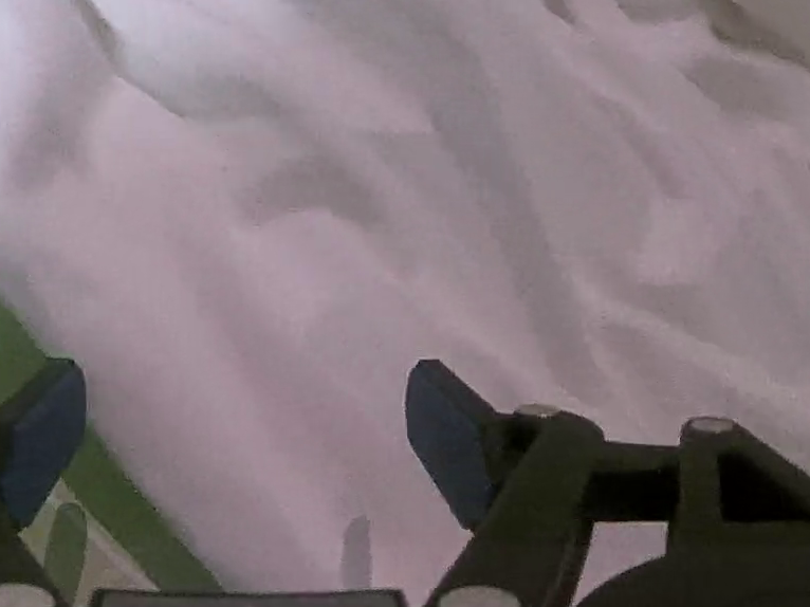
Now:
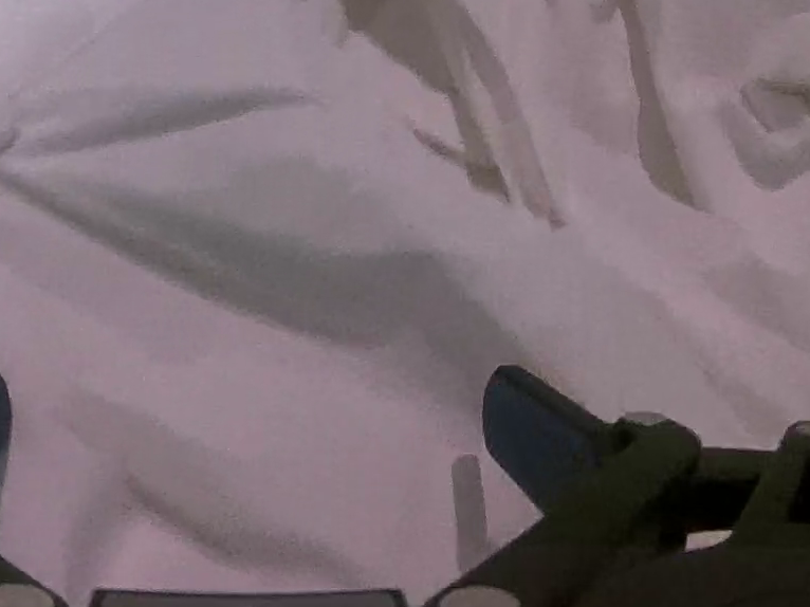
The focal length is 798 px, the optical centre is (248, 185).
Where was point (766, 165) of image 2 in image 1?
[636, 6]
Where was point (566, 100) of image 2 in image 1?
out of view
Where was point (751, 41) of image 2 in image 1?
out of view
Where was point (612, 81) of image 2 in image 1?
out of view
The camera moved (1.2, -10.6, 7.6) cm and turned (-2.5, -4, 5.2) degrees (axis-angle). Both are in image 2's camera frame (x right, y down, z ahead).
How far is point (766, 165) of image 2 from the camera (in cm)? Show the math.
In image 1: (636, 6)
Lens distortion: too large to triangulate
Depth by eye ≈ 23.2 cm
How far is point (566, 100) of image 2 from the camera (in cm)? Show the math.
In image 1: out of view, so can't triangulate
Depth by eye ≈ 26.3 cm
